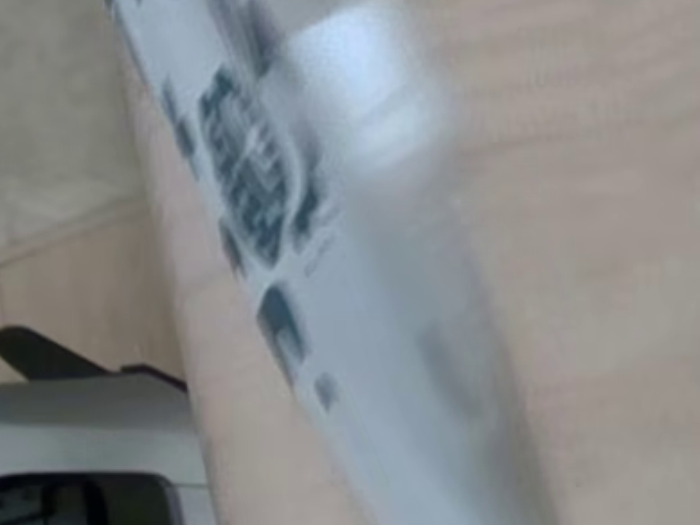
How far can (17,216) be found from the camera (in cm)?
130.6

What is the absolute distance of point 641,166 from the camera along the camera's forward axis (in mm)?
284

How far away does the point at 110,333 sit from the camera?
3.961ft

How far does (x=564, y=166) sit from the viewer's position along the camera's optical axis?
289 millimetres

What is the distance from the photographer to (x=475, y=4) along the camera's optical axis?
1.037 feet

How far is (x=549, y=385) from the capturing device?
264 mm

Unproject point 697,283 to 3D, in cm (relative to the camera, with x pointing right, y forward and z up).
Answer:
(7.7, 26.8, -0.4)

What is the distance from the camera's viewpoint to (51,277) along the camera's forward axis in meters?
1.25

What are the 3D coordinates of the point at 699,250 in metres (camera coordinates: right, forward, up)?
(0.079, 0.271, 0.003)

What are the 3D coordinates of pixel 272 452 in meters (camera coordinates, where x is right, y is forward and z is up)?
(-0.019, 0.273, -0.044)

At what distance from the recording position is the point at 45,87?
1.39 m

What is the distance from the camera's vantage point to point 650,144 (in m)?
0.29
